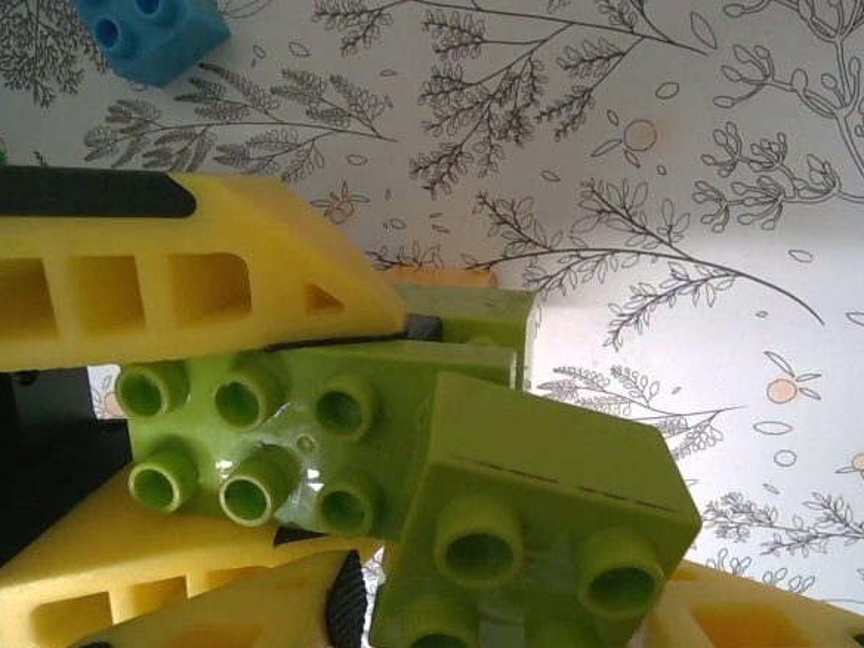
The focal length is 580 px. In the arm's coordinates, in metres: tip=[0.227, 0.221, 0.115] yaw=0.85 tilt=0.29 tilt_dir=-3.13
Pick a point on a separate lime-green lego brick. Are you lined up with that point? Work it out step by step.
Separate lime-green lego brick: at (552, 521)
Where the gripper would land: (477, 574)
Offset right in the image ≈ 0.013 m
Offset up in the image ≈ 0.023 m
Image right, in the arm's axes = (cos(yaw), sin(yaw)) = (cos(0.85), sin(0.85)) = (0.660, 0.751)
Image up, in the arm's axes = (-sin(yaw), cos(yaw)) = (-0.751, 0.660)
Move = offset right × image right + offset up × image up = 0.013 × (0.660, 0.751) + 0.023 × (-0.751, 0.660) = (-0.009, 0.025) m
New position = tip + move = (0.227, 0.221) + (-0.009, 0.025) = (0.218, 0.246) m
Distance to move = √((-0.009)² + 0.025²) = 0.027 m
Lined up (within 0.02 m)? 0.027 ≥ 0.02, so no
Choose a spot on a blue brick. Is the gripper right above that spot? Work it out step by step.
Blue brick: at (151, 40)
Where the gripper would land: (477, 574)
Offset right in the image ≈ -0.107 m
Offset up in the image ≈ 0.108 m
Image right, in the arm's axes = (cos(yaw), sin(yaw)) = (cos(0.85), sin(0.85)) = (0.660, 0.751)
Image up, in the arm's axes = (-sin(yaw), cos(yaw)) = (-0.751, 0.660)
Move = offset right × image right + offset up × image up = -0.107 × (0.660, 0.751) + 0.108 × (-0.751, 0.660) = (-0.152, -0.009) m
New position = tip + move = (0.227, 0.221) + (-0.152, -0.009) = (0.075, 0.212) m
Distance to move = √((-0.152)² + (-0.009)²) = 0.152 m
Lined up (within 0.02 m)? 0.152 ≥ 0.02, so no
